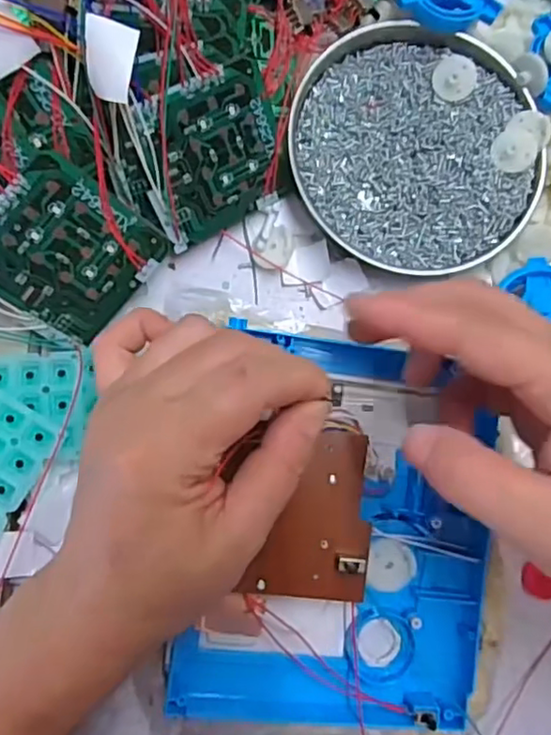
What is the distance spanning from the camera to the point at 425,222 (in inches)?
12.86

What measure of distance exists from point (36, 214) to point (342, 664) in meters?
0.242

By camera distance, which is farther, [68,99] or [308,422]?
[68,99]

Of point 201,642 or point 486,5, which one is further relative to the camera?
point 486,5

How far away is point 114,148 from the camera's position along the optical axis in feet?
0.905

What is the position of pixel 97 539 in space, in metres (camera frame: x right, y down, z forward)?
(-0.059, 0.057, 0.213)

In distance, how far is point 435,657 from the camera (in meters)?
0.288

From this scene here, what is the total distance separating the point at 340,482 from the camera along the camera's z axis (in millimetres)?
277

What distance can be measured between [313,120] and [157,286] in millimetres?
123

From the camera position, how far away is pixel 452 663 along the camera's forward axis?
0.944 ft

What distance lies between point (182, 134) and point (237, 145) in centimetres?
2.9

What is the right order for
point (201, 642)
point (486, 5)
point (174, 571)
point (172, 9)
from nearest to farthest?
1. point (174, 571)
2. point (172, 9)
3. point (201, 642)
4. point (486, 5)

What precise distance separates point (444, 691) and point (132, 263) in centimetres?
24.3

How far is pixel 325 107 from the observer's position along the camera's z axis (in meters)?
0.328

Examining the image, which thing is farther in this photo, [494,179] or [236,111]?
[494,179]

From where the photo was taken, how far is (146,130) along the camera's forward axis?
273 mm

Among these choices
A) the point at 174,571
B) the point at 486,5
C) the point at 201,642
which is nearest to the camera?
the point at 174,571

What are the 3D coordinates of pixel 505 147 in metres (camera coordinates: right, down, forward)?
(0.122, -0.116, 0.315)

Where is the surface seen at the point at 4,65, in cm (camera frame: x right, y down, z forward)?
(-10.5, -11.7, 23.5)

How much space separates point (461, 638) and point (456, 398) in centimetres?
11.7

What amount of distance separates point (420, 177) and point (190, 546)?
9.04 inches

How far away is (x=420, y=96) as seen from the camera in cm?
33.1

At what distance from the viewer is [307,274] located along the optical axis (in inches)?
12.78
